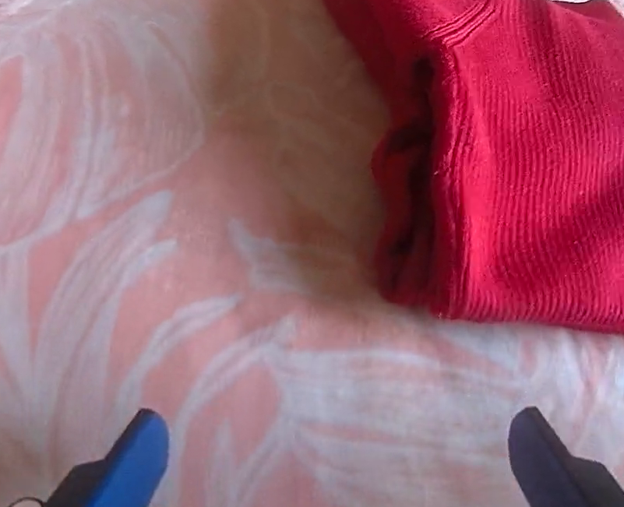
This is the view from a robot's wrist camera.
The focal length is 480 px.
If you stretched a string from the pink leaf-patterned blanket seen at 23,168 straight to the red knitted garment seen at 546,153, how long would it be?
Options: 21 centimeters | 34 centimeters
21 centimeters
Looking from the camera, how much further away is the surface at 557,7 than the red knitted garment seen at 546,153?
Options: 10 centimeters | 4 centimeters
4 centimeters
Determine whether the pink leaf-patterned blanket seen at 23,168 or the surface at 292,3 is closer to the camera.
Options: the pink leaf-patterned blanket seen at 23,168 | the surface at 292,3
the pink leaf-patterned blanket seen at 23,168
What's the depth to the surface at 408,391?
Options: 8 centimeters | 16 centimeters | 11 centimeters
16 centimeters
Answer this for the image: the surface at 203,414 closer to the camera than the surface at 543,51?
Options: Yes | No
Yes
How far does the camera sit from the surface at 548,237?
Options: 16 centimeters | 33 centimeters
16 centimeters
